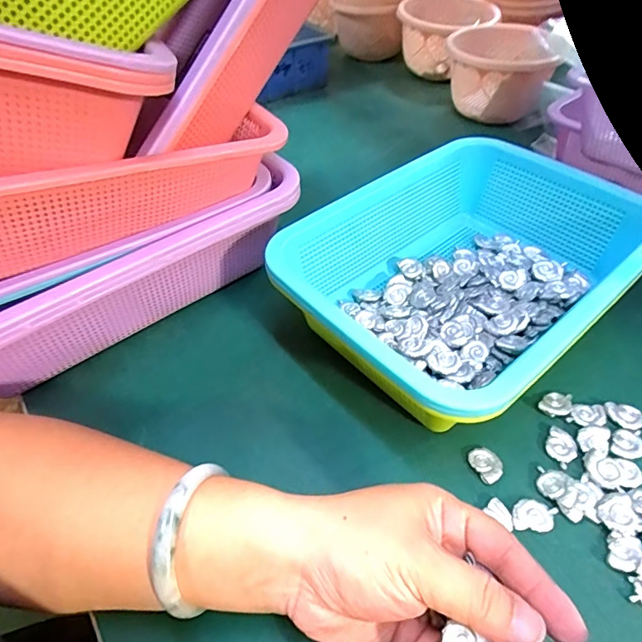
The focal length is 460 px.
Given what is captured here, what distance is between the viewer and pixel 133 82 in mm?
225

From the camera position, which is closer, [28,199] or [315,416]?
[28,199]

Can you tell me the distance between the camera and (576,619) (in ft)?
0.614

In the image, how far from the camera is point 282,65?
693mm

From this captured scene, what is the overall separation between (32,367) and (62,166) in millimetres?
145

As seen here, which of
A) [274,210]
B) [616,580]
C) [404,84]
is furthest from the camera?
[404,84]

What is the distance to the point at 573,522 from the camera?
10.92 inches

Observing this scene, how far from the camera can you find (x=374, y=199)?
385 mm

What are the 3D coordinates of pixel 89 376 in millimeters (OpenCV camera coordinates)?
(-179, 43, 356)

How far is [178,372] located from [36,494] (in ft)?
0.475

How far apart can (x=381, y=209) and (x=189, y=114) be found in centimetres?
17.0

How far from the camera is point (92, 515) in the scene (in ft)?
0.714

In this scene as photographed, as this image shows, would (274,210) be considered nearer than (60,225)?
No

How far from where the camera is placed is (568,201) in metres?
0.404

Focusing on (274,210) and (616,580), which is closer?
(616,580)

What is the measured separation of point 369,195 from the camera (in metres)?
0.380

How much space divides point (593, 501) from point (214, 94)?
0.355 metres

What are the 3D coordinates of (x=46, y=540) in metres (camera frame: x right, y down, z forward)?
(-0.128, 0.102, 0.216)

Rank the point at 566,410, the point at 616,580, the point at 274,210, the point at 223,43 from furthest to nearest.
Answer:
1. the point at 274,210
2. the point at 566,410
3. the point at 223,43
4. the point at 616,580

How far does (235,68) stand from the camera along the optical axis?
12.69 inches

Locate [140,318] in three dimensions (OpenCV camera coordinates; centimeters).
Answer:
(-14.3, -0.2, 36.7)

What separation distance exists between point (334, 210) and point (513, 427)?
20.6 cm

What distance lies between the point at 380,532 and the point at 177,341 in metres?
0.245
